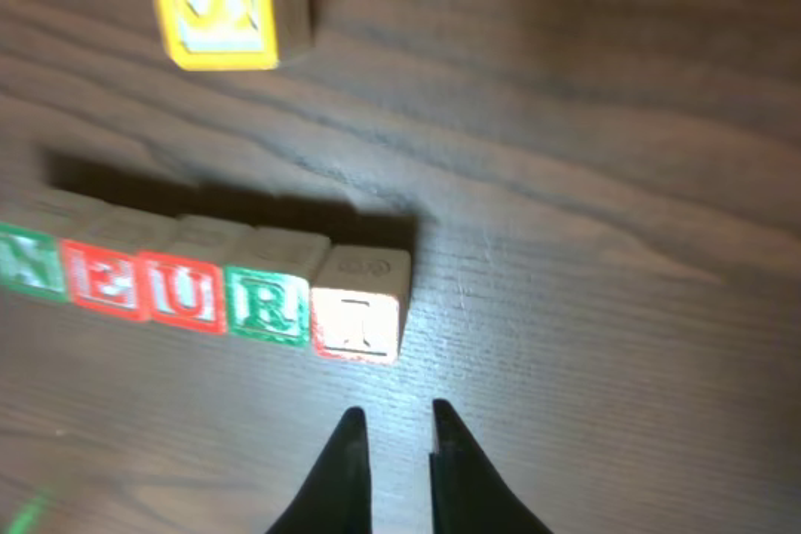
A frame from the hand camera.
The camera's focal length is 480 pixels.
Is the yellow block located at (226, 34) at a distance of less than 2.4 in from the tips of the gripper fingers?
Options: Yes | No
No
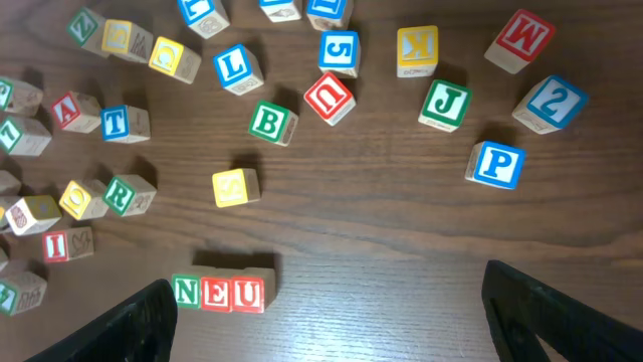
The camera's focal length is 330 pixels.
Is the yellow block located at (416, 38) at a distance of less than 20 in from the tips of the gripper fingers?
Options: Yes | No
Yes
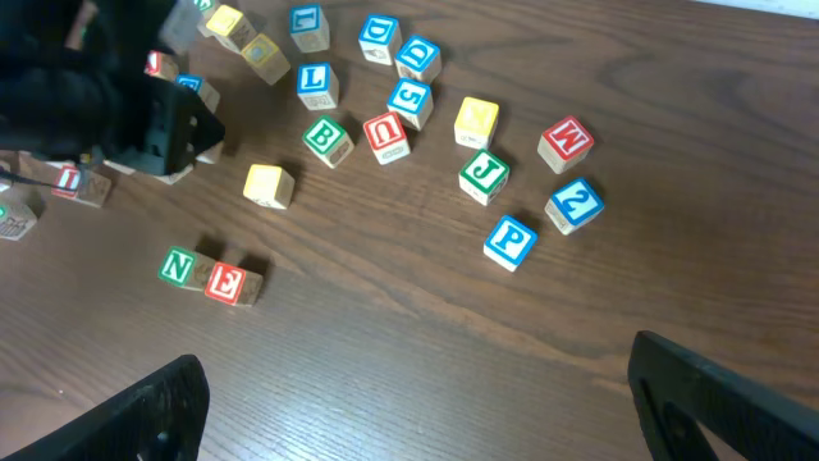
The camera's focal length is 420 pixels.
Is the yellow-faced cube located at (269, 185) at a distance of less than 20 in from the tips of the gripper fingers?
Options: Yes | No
Yes
